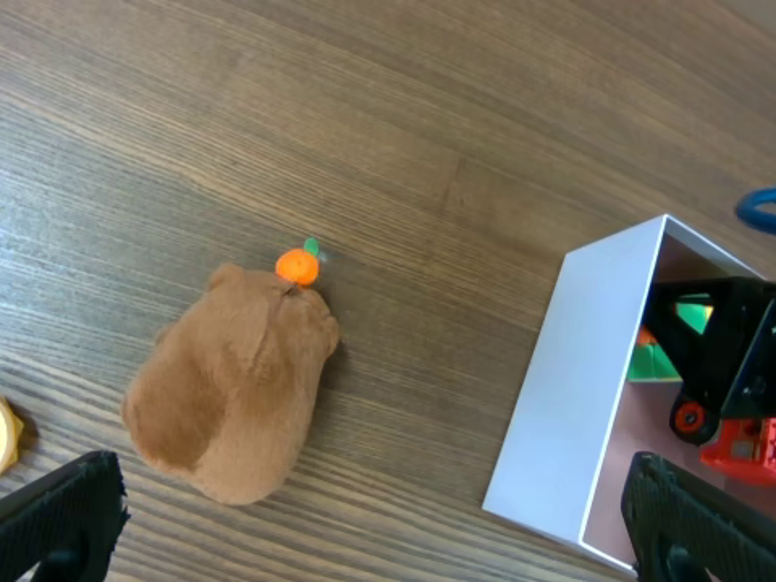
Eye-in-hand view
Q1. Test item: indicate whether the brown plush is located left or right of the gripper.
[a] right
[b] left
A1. b

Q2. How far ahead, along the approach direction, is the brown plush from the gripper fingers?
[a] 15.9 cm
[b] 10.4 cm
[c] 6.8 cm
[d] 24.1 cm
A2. b

